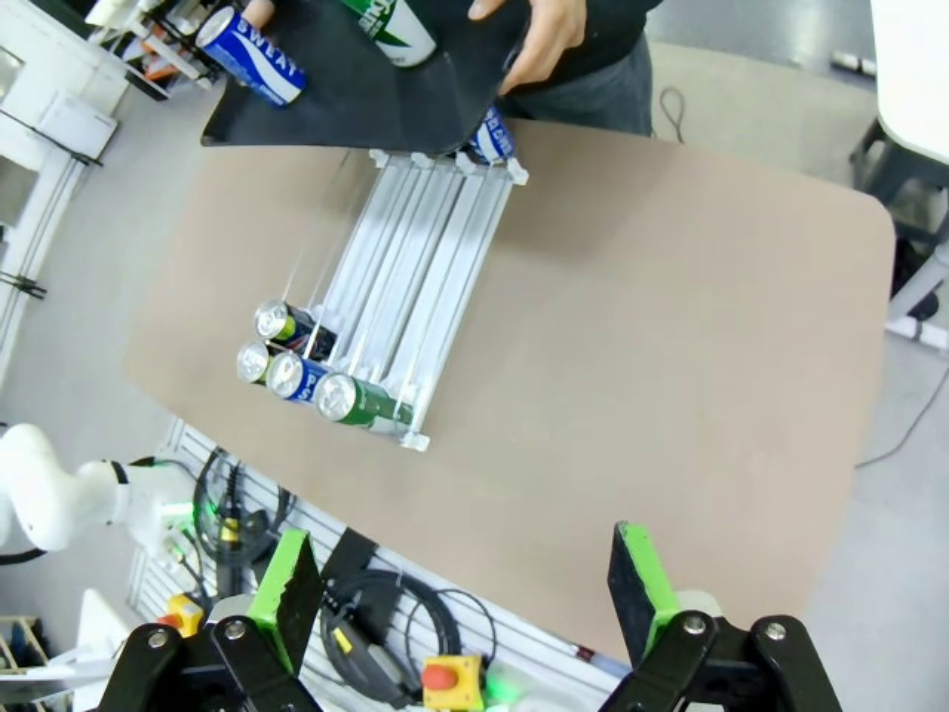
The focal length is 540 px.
1. Could you tell me the width of the green can located at 350,401?
4.6 cm
2. How far away does the blue can located at 493,141 sit from the point where this was shot?
64.8 cm
3. Using depth, how far is the blue can located at 493,141 from the rack located at 393,297?
24.0 cm
4. Of the rack located at 393,297 and the green can located at 350,401, which sits deeper in the scene?
The rack
